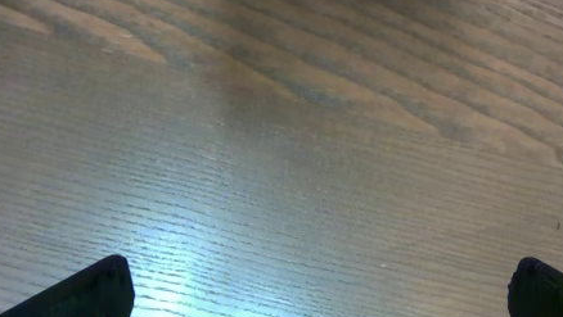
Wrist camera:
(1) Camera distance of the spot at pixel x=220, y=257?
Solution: 24.2 cm
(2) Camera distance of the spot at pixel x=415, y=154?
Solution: 24.4 cm
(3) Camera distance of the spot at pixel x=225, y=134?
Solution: 23.6 cm
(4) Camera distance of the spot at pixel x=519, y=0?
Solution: 23.9 cm
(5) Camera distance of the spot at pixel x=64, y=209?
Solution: 23.5 cm
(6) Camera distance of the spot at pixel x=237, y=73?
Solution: 23.3 cm
